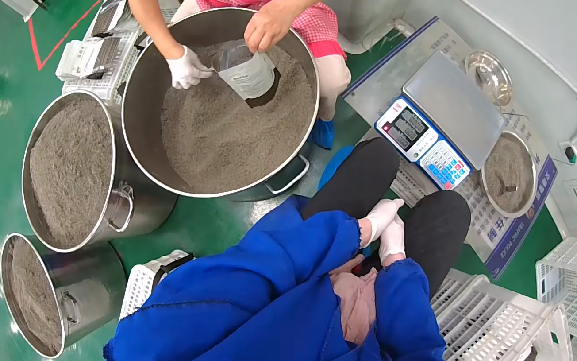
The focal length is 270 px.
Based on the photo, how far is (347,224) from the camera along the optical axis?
480 mm

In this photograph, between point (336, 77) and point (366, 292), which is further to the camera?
point (336, 77)

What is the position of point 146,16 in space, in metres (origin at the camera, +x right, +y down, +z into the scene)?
(-0.348, -0.406, 0.511)

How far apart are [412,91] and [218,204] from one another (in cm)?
84.9

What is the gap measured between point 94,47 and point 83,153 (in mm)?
433

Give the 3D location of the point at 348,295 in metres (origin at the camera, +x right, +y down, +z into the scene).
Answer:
(0.106, 0.200, 0.438)

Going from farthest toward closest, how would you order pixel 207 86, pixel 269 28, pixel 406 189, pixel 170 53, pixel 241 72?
pixel 406 189, pixel 207 86, pixel 170 53, pixel 241 72, pixel 269 28

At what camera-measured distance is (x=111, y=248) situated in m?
1.057

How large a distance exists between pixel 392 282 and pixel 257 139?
536 mm

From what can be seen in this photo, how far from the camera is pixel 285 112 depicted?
2.503ft

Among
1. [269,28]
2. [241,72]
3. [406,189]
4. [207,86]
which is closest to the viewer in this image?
[269,28]

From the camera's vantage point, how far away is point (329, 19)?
26.30 inches

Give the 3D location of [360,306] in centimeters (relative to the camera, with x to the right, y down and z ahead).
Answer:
(12.6, 22.0, 43.0)

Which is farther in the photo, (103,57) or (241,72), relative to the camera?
(103,57)

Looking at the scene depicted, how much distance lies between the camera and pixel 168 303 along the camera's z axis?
20.2cm

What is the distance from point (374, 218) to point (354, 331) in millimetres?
234

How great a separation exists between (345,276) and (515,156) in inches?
26.95

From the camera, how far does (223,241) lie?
109.4cm

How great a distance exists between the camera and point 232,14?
0.601 meters

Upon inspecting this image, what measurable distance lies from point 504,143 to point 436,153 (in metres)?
0.279

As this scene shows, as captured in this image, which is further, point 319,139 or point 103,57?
point 319,139

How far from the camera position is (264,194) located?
1076mm

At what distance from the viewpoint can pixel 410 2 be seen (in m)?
0.932
